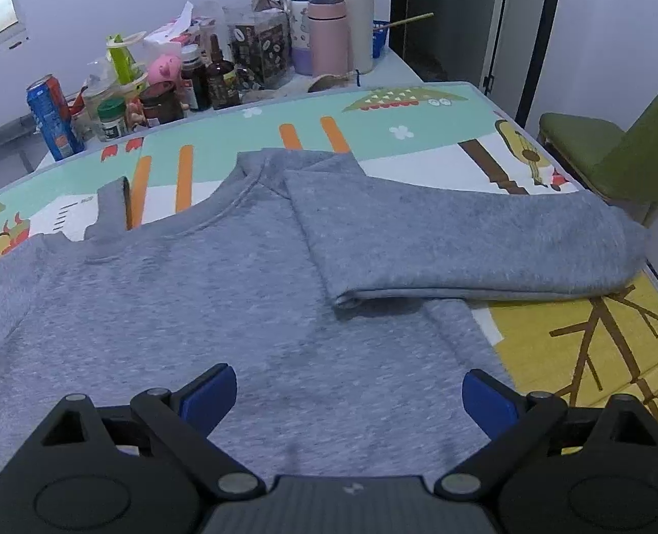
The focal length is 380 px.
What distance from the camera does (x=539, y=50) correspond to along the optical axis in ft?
4.130

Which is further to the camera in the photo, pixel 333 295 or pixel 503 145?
pixel 503 145

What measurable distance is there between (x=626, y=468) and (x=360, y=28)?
717 mm

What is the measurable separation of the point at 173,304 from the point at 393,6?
1.324 meters

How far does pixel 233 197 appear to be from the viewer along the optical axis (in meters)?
0.411

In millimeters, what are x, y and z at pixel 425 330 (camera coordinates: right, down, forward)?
(76, 50, 294)

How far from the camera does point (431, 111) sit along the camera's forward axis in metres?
0.554

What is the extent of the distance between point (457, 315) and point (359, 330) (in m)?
0.080

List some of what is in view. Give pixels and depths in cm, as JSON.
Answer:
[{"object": "play mat", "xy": [601, 347], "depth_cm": 28.1}]

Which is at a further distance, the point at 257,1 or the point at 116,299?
the point at 257,1

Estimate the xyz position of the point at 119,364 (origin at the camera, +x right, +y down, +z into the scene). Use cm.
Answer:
(-18.1, 8.1, 28.6)

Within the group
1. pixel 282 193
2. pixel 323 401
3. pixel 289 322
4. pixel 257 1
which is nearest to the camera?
pixel 323 401

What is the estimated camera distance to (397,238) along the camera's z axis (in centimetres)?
34.7

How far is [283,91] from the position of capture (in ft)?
2.006

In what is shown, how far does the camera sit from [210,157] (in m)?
0.499

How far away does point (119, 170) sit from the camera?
0.502m

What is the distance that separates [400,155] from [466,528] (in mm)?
479

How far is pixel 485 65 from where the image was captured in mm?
1638
